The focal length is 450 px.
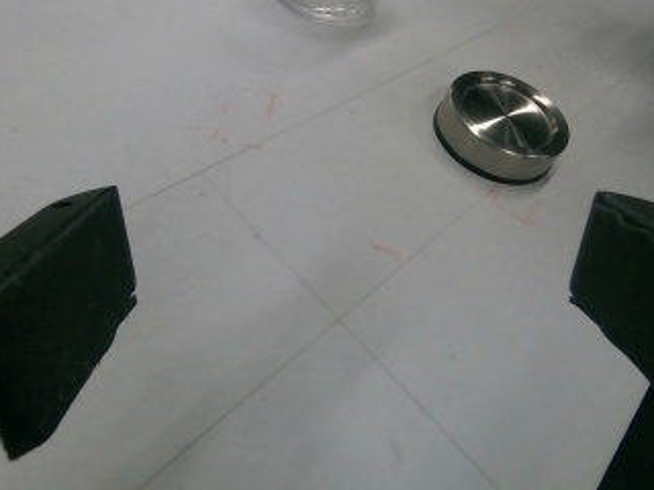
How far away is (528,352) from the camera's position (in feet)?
0.613

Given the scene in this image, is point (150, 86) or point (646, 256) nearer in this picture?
point (646, 256)

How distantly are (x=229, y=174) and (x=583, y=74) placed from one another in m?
0.281

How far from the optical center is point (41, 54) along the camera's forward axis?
0.224 m

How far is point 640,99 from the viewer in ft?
1.073

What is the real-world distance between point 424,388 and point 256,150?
0.134 metres

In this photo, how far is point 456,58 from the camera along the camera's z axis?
304 millimetres

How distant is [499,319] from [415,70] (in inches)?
6.82

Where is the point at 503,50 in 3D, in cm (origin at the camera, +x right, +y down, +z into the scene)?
(12.9, -14.3, 32.3)

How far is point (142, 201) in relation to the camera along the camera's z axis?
188 mm

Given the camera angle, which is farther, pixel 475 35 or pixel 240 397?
pixel 475 35

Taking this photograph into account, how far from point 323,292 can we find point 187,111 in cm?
11.8

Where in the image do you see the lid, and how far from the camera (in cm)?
[503,123], 24.3 cm

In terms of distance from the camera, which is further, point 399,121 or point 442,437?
point 399,121

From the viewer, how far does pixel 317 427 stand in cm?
15.3

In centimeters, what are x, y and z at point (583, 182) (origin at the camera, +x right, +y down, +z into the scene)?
(15.0, -3.6, 25.8)

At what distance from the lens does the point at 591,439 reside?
17.1 cm

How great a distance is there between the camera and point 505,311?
19.6cm
